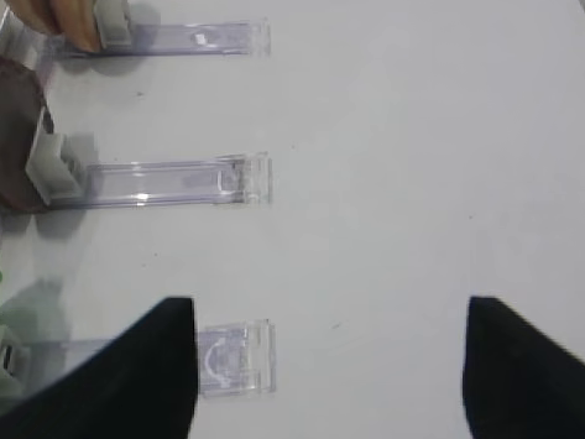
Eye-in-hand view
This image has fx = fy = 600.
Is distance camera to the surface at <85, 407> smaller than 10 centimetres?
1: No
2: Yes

2

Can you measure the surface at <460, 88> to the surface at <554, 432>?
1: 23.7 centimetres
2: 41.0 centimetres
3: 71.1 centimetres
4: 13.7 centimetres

2

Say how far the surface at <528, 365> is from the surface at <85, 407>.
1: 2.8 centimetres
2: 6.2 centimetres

2

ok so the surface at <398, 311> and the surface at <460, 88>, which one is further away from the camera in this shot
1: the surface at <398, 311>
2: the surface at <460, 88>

2

